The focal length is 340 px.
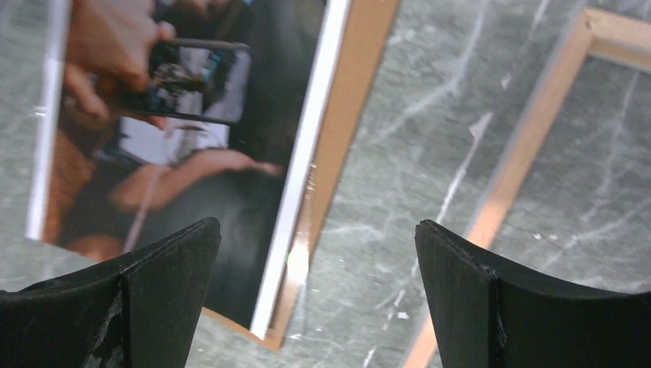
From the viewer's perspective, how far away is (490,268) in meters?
0.087

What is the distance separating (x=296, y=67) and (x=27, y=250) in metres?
0.386

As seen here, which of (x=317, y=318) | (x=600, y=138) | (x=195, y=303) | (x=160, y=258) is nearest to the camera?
(x=160, y=258)

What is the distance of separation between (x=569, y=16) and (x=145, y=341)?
30.3cm

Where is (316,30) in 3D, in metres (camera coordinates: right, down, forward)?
(-0.008, -0.125, 0.274)

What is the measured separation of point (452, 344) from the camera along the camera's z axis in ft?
0.346

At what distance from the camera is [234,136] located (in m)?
0.303

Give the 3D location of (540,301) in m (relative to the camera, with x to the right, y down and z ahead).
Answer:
(0.039, 0.021, 0.061)

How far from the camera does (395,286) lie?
0.927ft

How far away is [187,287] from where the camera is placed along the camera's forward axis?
0.118 metres

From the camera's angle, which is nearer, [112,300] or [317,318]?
[112,300]

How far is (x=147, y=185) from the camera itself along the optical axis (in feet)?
1.096

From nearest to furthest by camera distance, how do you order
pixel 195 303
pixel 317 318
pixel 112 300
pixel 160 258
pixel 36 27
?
pixel 112 300, pixel 160 258, pixel 195 303, pixel 317 318, pixel 36 27

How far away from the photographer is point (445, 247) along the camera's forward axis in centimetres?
11.0

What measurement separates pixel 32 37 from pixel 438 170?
0.436m

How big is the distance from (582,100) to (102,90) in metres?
0.417

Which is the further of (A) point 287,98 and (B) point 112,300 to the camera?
(A) point 287,98

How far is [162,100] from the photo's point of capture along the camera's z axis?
320 mm

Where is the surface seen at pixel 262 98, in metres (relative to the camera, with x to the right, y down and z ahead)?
(-0.055, -0.074, 0.293)

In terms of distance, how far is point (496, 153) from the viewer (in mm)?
251

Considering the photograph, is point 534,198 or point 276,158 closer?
point 534,198

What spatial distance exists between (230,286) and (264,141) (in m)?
0.139

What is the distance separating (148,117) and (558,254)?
14.58 inches
